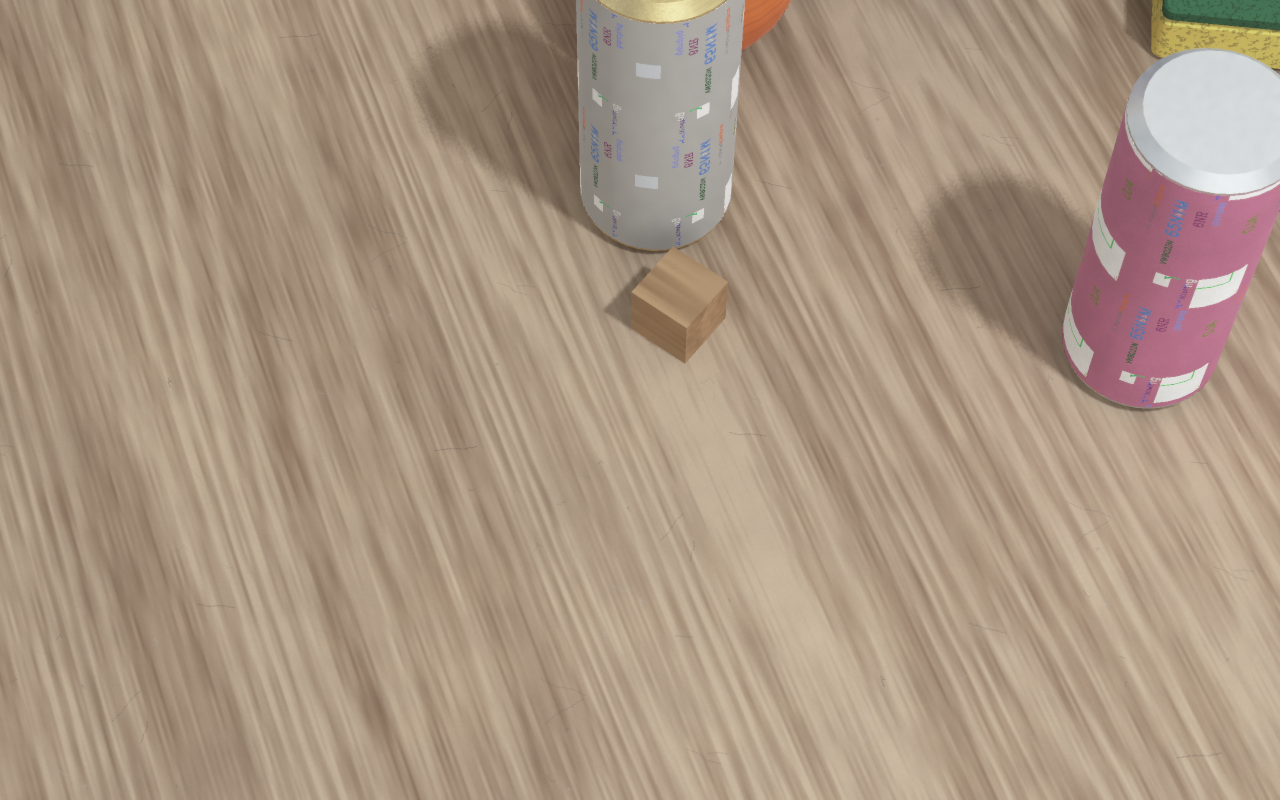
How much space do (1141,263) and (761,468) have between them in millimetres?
144

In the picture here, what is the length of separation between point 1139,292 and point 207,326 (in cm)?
31.1

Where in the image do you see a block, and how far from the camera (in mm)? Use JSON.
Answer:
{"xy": [679, 304], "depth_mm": 837}

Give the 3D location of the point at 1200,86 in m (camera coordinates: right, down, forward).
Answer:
(0.166, -0.093, 0.745)

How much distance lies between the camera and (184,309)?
86.1cm

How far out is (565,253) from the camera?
2.867ft

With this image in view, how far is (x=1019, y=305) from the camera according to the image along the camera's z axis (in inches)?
34.05

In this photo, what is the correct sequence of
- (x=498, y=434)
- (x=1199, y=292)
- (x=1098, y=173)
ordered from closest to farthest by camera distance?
(x=1199, y=292) → (x=498, y=434) → (x=1098, y=173)

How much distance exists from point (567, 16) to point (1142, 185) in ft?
0.860

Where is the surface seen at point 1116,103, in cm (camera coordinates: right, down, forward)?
(17.1, -10.7, 90.8)

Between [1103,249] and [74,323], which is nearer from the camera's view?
[1103,249]

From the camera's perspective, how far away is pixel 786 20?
92.5 cm

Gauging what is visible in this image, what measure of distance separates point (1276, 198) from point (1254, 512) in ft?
0.415

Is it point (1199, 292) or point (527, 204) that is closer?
point (1199, 292)

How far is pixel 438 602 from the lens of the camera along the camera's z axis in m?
0.807

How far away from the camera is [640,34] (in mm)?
767

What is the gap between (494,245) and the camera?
2.872ft

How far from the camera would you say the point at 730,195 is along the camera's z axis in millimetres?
876
